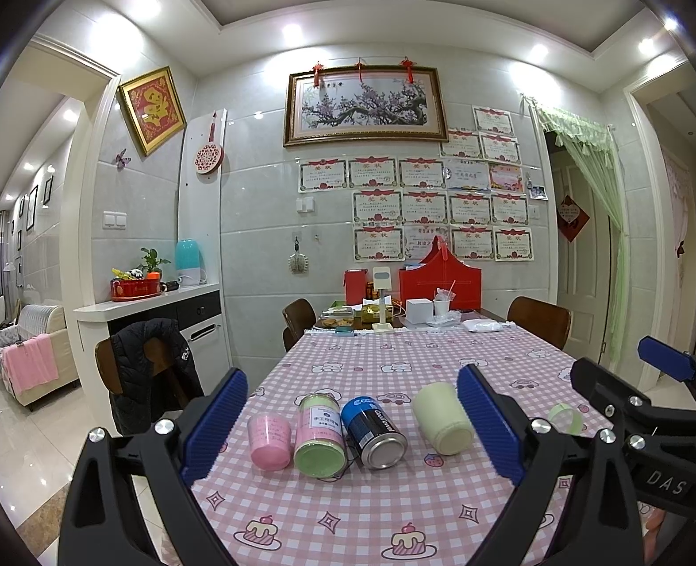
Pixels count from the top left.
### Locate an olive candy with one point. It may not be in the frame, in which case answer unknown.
unknown

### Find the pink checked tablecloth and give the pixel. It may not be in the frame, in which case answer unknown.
371,506

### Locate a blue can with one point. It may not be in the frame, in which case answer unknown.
373,432

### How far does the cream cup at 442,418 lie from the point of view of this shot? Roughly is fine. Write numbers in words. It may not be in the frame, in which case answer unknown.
Three hundred twenty-six millimetres.

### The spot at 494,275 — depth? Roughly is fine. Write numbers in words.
One thousand four hundred forty-three millimetres.

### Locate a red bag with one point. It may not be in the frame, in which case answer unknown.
440,281

